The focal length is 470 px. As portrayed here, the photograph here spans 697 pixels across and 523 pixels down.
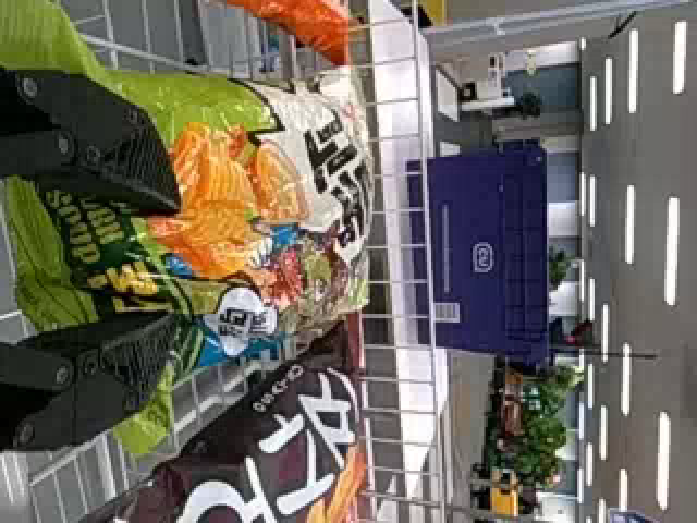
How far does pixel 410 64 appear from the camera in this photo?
1214mm

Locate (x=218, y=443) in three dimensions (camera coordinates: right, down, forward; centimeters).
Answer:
(-6.2, 8.7, 22.4)

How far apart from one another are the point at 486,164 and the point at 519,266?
25.6 centimetres

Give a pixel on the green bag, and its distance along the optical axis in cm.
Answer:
(205, 208), 20.0 cm

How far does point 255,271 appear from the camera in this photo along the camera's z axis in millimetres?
222

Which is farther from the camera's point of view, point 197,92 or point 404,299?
point 404,299

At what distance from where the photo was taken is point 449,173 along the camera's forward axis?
115.7 cm

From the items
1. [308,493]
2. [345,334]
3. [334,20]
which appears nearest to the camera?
[308,493]

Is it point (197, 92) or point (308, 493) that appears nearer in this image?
point (197, 92)

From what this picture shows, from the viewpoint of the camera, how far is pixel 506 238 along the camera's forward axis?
1.13m

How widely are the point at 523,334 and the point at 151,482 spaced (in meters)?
1.10

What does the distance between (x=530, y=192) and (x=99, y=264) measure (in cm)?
105.2

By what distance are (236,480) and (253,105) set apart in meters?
0.17

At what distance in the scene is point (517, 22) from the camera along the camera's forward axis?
54.58 inches

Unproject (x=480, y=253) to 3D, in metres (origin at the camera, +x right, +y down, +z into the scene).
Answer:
(0.324, -0.019, 1.168)

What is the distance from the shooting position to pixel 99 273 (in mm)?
180

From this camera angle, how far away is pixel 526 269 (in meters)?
1.13

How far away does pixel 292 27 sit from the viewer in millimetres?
264
